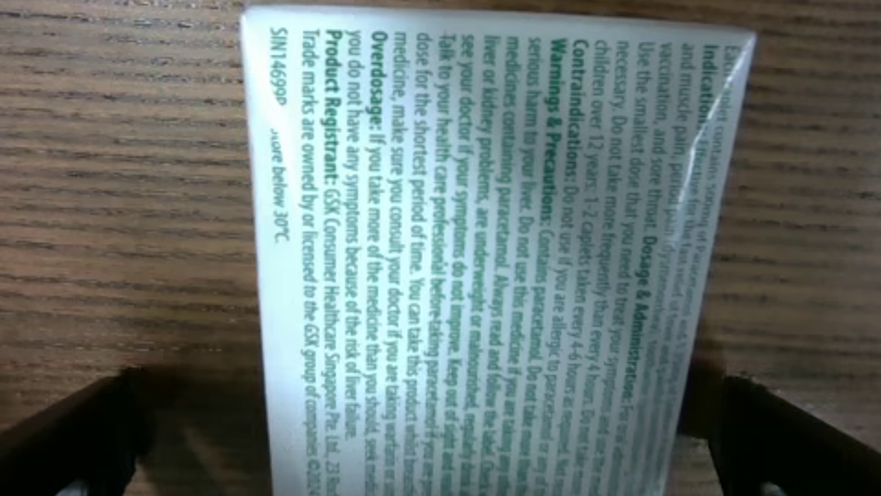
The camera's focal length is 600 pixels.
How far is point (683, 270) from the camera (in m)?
0.092
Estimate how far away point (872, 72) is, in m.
0.087
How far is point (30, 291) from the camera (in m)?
0.098
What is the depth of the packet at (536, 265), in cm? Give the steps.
Physical span ≈ 6.9 cm
Endpoints: (259, 265), (707, 265)
Span in pixels = 707 - 259 = 448 px
Distance = focal length × physical span / span in pixels = 600 × 6.9 / 448 = 9.2 cm
